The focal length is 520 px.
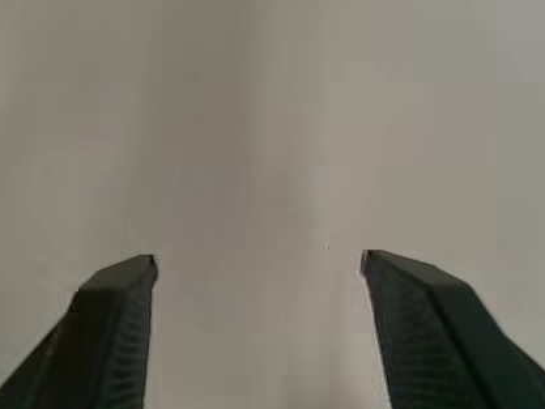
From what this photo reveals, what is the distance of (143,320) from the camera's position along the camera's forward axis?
0.083 m

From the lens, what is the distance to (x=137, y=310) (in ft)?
0.256

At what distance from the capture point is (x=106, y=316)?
68mm

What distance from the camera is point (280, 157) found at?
17.2 cm

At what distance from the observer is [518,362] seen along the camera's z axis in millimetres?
64

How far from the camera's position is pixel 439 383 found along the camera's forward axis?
0.069 m

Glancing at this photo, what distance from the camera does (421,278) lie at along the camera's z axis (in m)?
0.079

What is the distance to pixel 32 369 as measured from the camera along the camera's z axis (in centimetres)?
6.3

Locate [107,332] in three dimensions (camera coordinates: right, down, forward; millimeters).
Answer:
(-22, 17, 66)

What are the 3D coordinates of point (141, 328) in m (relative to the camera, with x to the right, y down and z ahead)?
(-0.021, 0.020, 0.081)

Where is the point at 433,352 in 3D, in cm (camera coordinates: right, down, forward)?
(2.2, 2.0, 7.1)

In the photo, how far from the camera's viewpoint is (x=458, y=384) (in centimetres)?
6.4
